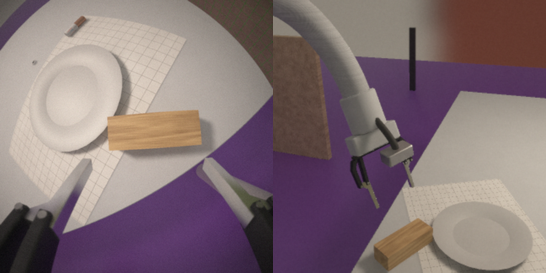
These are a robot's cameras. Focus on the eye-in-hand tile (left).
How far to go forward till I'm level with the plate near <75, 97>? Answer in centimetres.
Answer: 16.0 centimetres
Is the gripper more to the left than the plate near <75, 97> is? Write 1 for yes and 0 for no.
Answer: 0
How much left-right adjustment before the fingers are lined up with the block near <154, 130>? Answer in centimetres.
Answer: right: 1.4 centimetres
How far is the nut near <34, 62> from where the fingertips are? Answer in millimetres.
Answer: 393 millimetres
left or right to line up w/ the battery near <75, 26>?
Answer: left
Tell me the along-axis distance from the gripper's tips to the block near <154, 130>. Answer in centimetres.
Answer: 8.7 centimetres
